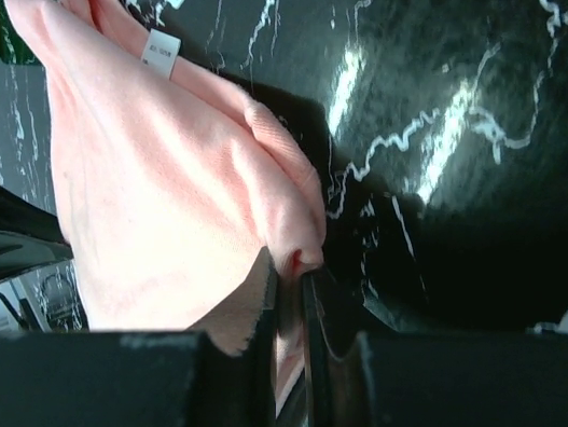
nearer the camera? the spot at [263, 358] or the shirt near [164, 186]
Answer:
the spot at [263, 358]
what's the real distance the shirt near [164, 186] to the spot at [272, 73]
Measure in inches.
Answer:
approximately 2.6 in
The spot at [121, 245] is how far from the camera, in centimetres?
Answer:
approximately 22.8 cm
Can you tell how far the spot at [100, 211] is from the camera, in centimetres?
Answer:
approximately 23.7 cm
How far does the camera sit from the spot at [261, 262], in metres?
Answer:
approximately 0.126 m
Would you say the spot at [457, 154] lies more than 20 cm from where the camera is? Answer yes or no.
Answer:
no
